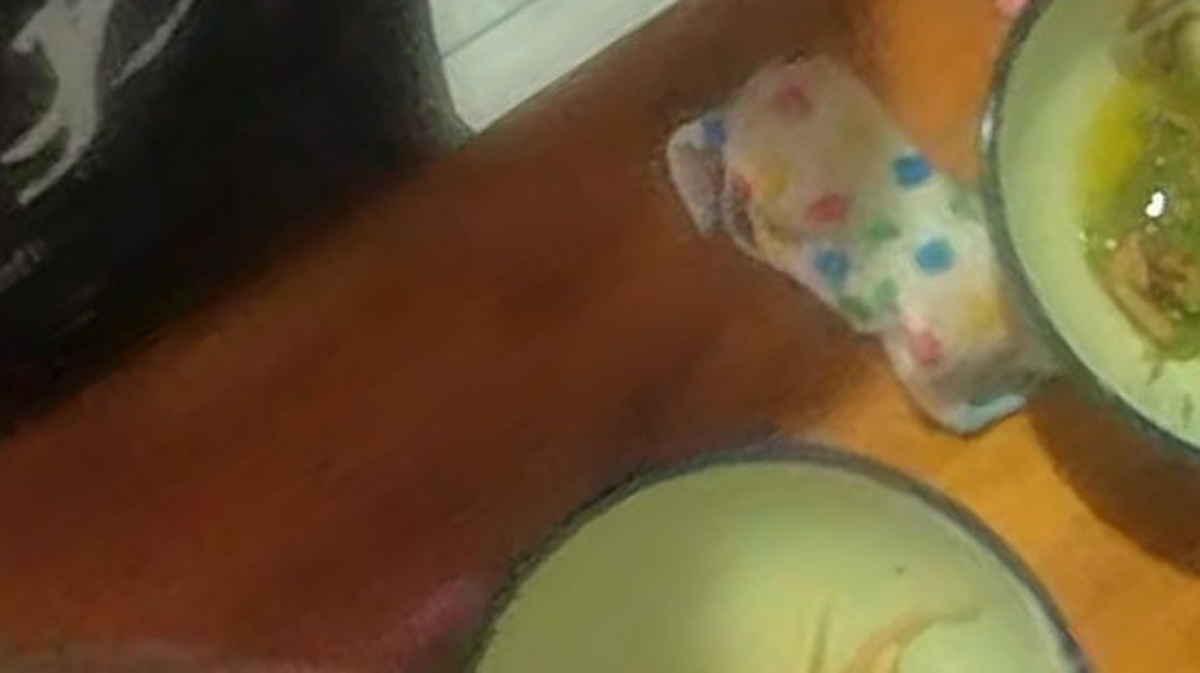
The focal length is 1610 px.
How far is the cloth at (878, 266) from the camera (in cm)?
53.5
